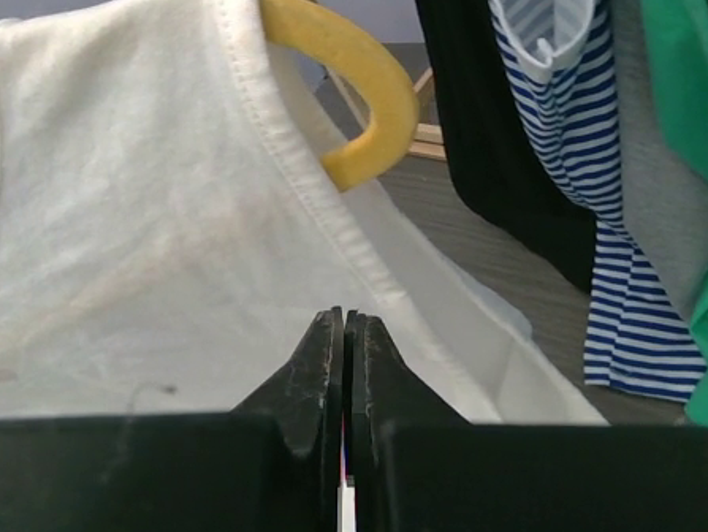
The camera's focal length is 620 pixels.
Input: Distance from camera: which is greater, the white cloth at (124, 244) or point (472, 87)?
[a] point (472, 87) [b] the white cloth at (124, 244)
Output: a
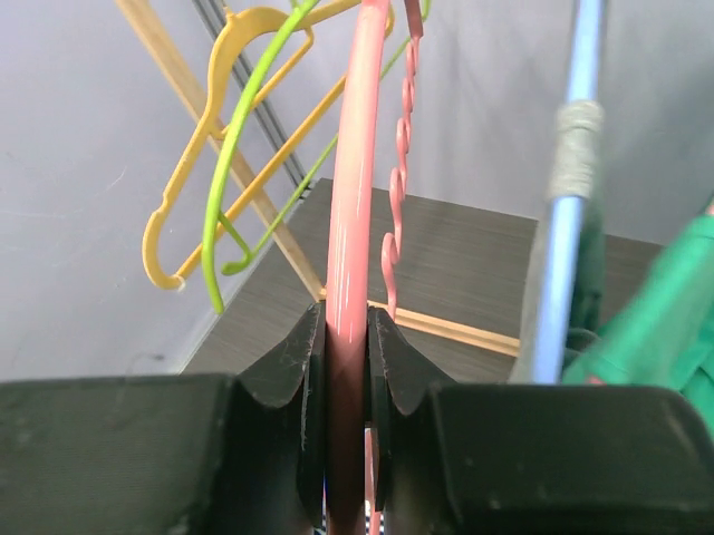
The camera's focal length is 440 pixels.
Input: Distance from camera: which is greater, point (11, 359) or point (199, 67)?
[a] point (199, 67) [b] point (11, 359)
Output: a
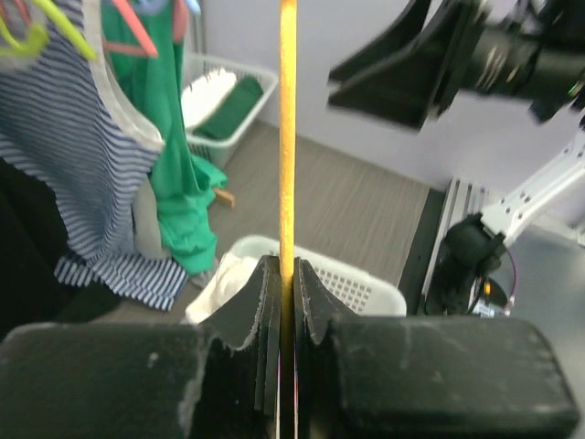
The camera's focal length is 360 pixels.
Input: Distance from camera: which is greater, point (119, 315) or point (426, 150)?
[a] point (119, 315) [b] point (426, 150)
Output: b
